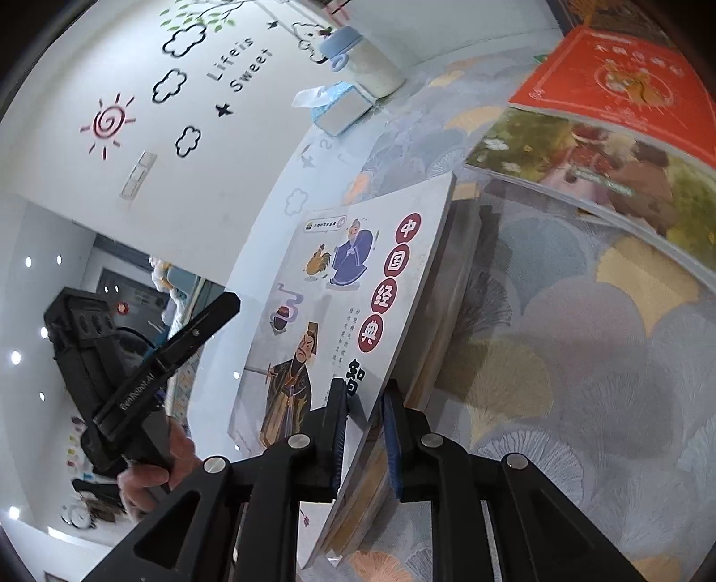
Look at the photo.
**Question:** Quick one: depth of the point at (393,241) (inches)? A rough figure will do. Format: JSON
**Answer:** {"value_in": 6}

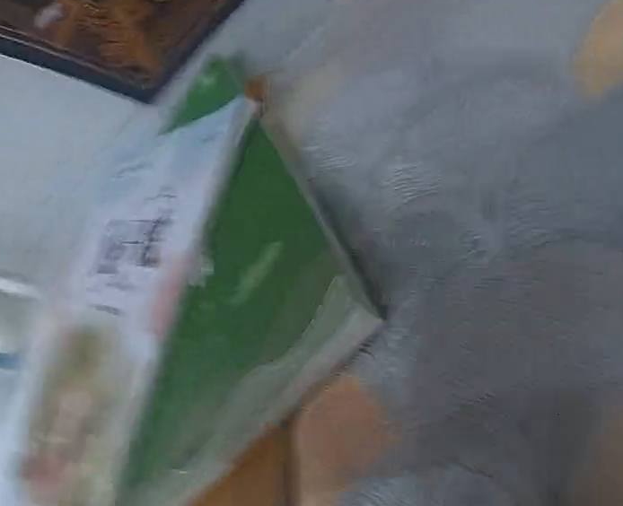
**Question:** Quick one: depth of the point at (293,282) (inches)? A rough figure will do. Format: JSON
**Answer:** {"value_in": 6}

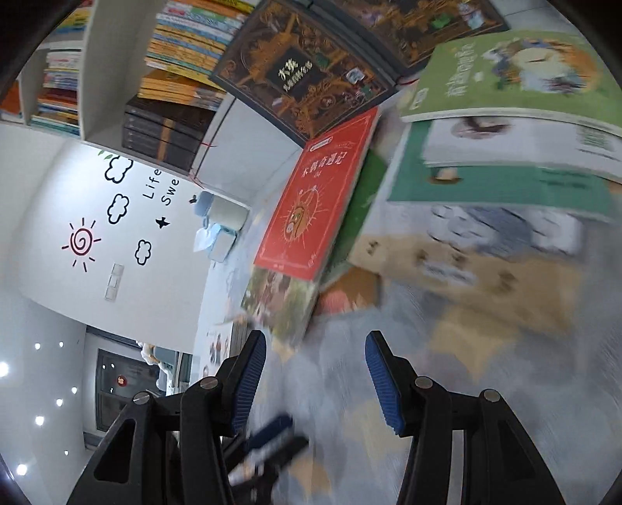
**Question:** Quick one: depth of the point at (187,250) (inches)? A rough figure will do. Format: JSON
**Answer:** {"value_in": 62}

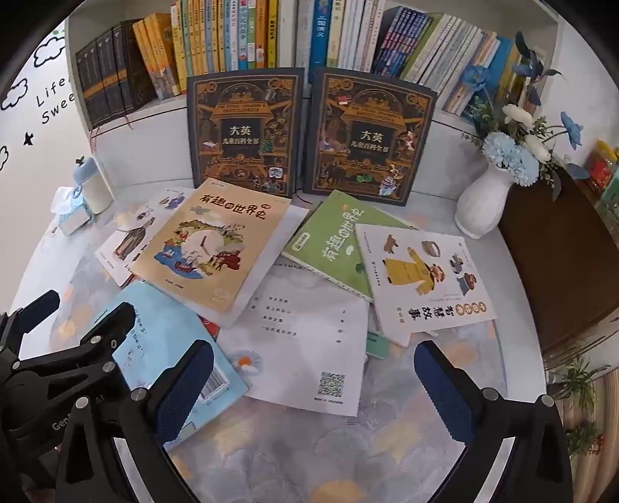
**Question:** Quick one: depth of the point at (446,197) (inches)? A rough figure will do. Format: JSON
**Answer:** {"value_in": 19}

